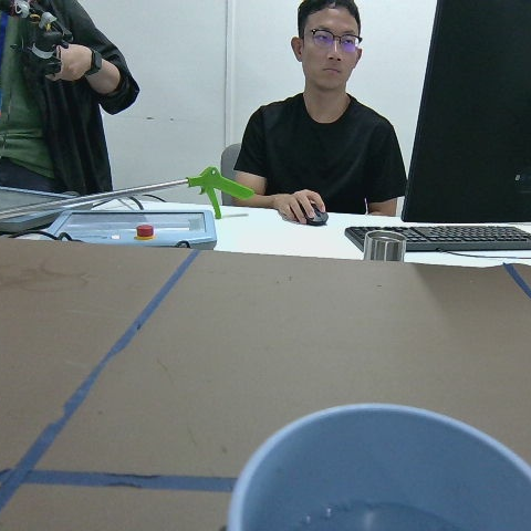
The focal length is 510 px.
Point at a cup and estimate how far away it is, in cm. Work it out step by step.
Pixel: (385, 246)
Endpoints: (364, 245), (405, 245)
Span in pixels = 405 - 364 = 41 px
Real span: about 5.6 cm
Distance from the camera = focal length * real span / span in pixels = 510 * 5.6 / 41 = 69.7 cm
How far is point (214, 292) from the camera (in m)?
0.525
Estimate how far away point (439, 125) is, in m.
0.679
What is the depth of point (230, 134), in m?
2.442
